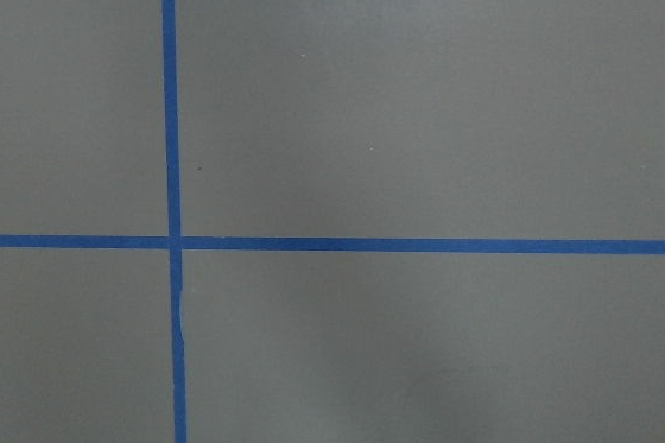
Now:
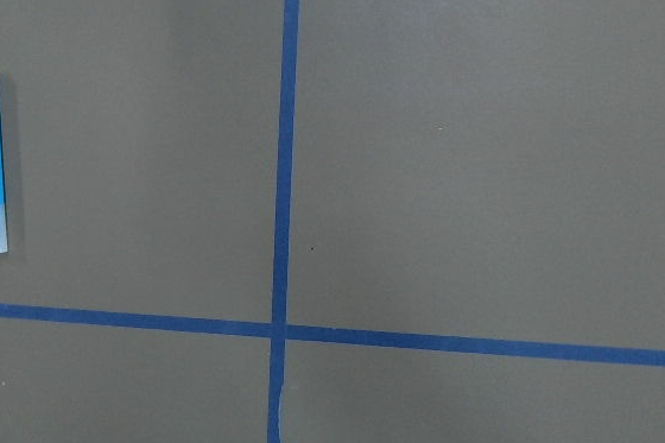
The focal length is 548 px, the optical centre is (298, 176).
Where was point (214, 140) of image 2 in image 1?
[107, 75]
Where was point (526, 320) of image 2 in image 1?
[386, 219]
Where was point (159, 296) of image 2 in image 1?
[69, 218]
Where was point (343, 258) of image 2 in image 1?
[227, 175]
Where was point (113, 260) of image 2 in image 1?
[26, 189]
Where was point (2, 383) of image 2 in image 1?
out of view
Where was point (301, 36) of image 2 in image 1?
out of view
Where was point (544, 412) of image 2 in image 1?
[405, 298]
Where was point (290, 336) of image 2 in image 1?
[186, 247]
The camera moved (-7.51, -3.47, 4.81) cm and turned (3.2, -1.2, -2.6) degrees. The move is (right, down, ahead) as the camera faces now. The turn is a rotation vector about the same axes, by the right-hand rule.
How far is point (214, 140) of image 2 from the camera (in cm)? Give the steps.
Match in image 1: (107, 75)
Lens distortion: small
Without the rotation = (107, 75) rotated by (-3.2, 1.2, 2.6) degrees = (125, 99)
Shift in x = 125 - 214 = -89 px
Pixels from centre = 125 - 298 = -173 px
Depth = (focal length · move right - pixels from centre · move ahead) / shift = (548 · (-7.51) - (-173) · 4.81) / (-89) = (-4115.48 - (-832.13)) / (-89) = -3283.35 / (-89) = 36.9 cm
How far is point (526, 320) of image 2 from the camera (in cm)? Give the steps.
Match in image 1: (386, 219)
Lens distortion: small
Without the rotation = (386, 219) rotated by (-3.2, 1.2, 2.6) degrees = (396, 254)
Shift in x = 396 - 526 = -130 px
Pixels from centre = 396 - 298 = 98 px
Depth = (focal length · move right - pixels from centre · move ahead) / shift = (548 · (-7.51) - 98 · 4.81) / (-130) = (-4115.48 - 471.38) / (-130) = -4586.86 / (-130) = 35.3 cm
